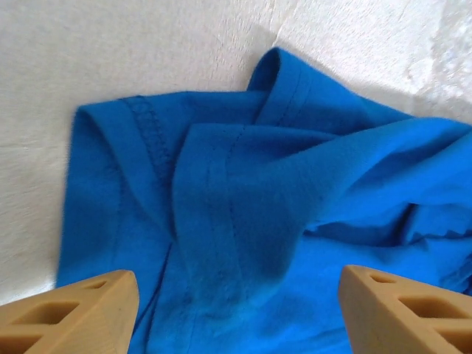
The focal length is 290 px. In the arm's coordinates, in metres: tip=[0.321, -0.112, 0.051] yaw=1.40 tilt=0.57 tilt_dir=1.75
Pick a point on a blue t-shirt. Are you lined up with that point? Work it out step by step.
Blue t-shirt: pixel (237, 199)
Going straight down, the gripper lands at: (217, 261)
Error right in the image ≈ 0.011 m
Error up in the image ≈ 0.021 m
Image right, in the arm's axes = (cos(yaw), sin(yaw)) = (cos(1.40), sin(1.40)) = (0.170, 0.985)
Image up, in the arm's axes = (-sin(yaw), cos(yaw)) = (-0.985, 0.170)
Move = error right * image right + error up * image up = 0.011 * (0.170, 0.985) + 0.021 * (-0.985, 0.170) = (-0.019, 0.014) m
New position = tip + move = (0.321, -0.112) + (-0.019, 0.014) = (0.302, -0.098) m
Length of the move = sqrt((-0.019)^2 + 0.014^2) = 0.024 m
Lined up (within 0.02 m)? 0.024 >= 0.02, so no
